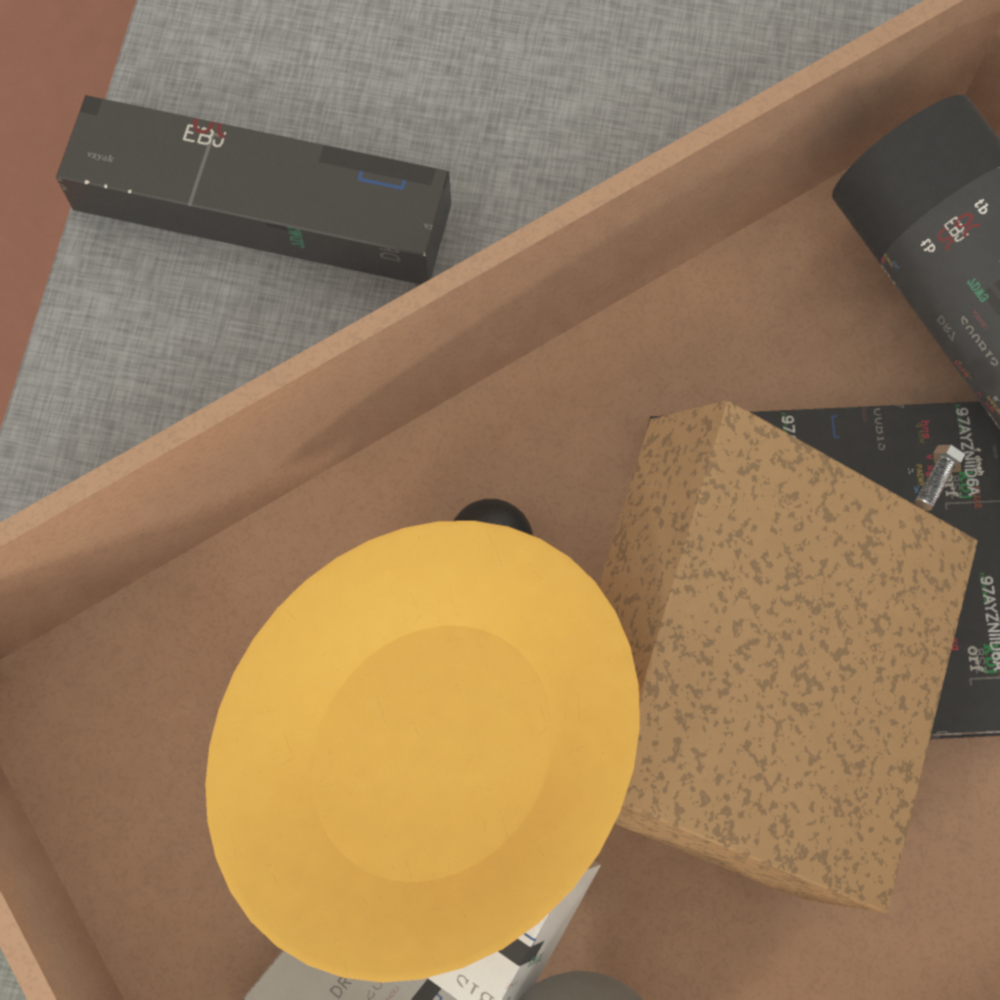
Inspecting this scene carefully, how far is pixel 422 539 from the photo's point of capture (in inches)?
26.31

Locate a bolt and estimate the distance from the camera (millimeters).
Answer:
[940, 474], 696 millimeters

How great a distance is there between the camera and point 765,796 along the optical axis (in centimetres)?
63.9

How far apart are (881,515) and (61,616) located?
1.228 ft

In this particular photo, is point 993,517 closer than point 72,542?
No

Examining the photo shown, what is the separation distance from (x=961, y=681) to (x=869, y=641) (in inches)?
3.52

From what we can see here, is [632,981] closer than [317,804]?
No

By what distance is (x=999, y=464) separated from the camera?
2.528 feet

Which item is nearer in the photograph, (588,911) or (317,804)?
(317,804)

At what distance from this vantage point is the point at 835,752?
65.8 centimetres

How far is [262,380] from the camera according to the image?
0.675m

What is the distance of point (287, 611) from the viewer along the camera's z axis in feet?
2.226

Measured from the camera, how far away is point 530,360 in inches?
31.66

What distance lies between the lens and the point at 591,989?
63.1 cm

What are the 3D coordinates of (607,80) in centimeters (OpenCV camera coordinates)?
(5.7, -22.1, 85.7)

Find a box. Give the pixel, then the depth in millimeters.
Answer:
(780,653), 650 millimeters

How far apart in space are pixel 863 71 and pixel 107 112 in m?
0.368

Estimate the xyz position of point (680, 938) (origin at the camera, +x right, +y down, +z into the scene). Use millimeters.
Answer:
(80, 194, 718)

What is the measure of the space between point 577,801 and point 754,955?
0.173m
